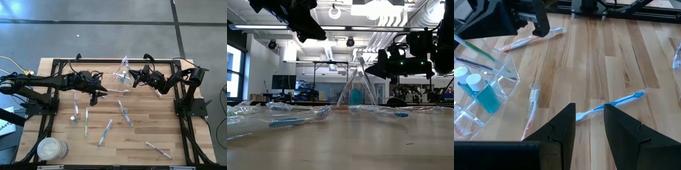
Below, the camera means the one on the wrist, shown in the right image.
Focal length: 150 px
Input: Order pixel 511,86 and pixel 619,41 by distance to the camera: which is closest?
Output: Pixel 511,86.
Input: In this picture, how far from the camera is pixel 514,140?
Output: 291mm.
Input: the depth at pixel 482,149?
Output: 35mm.
